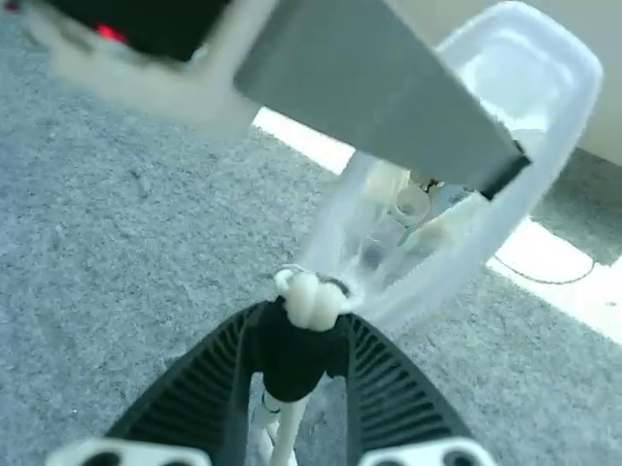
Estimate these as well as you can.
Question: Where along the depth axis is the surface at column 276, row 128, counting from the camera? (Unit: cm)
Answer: Approximately 40.8cm

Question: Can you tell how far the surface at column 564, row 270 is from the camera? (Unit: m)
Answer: Approximately 0.328m

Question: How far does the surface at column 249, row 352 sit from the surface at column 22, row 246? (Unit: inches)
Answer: Approximately 10.5in

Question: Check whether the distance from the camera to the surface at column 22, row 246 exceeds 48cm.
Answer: Nope

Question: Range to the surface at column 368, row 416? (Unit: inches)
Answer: Approximately 3.2in

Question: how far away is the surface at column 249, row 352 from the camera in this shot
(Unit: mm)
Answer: Approximately 103mm

